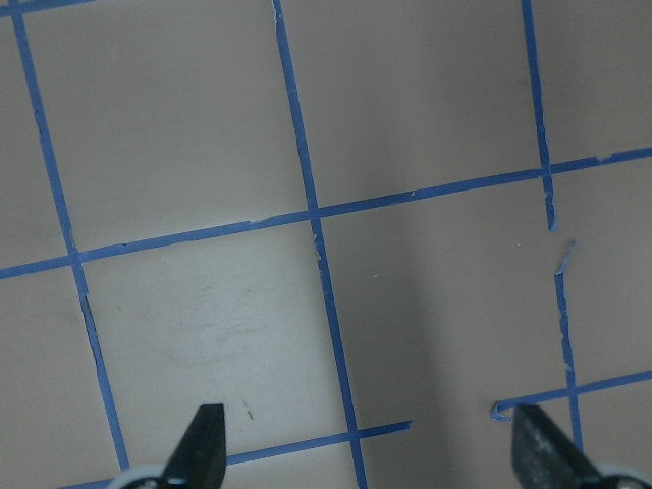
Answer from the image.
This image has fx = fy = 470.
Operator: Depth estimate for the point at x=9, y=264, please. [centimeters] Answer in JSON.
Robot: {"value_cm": 46}
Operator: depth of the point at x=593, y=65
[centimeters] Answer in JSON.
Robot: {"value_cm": 48}
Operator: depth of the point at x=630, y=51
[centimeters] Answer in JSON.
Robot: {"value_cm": 48}
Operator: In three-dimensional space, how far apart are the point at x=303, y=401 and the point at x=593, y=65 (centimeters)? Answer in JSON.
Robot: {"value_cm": 45}
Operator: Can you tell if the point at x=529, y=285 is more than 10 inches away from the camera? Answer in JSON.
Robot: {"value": true}
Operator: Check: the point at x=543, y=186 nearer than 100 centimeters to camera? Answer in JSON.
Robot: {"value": true}
